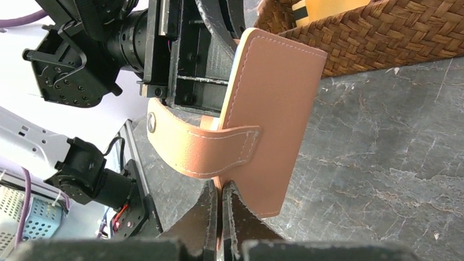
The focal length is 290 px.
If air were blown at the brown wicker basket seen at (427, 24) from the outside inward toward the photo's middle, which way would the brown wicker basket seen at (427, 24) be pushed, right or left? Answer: left
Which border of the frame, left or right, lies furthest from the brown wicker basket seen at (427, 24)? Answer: left
